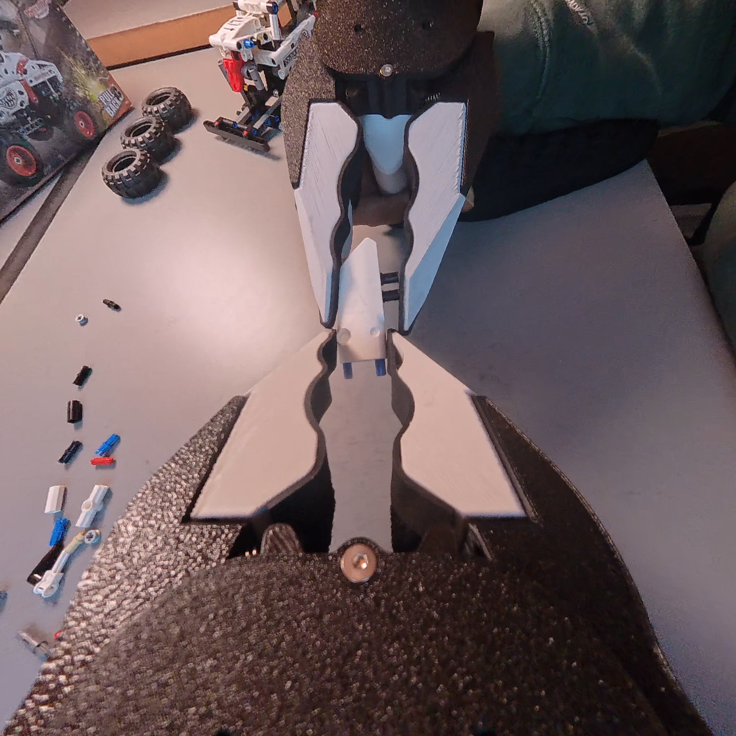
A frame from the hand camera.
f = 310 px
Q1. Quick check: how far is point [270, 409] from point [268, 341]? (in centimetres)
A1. My estimate is 15.2 centimetres.

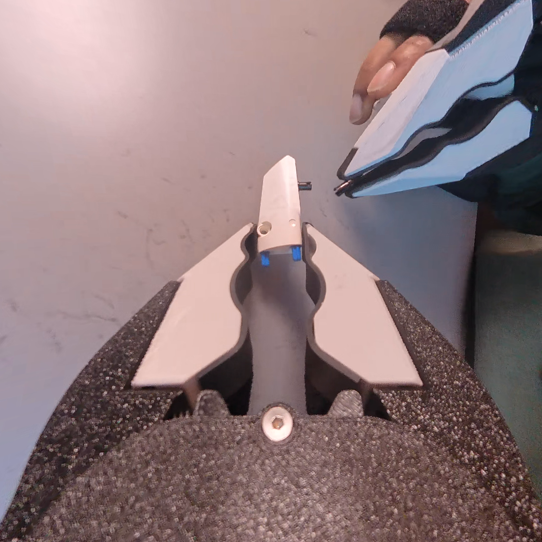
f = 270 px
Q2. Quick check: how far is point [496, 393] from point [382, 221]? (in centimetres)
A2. My estimate is 16.3 centimetres.

